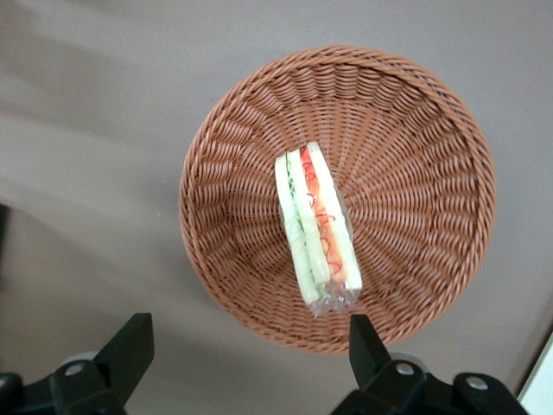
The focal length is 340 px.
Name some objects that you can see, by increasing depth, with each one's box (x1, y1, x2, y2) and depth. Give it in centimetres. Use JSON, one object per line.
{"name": "wrapped sandwich", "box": [275, 143, 362, 316], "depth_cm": 25.8}
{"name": "brown wicker basket", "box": [180, 46, 495, 354], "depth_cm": 34.0}

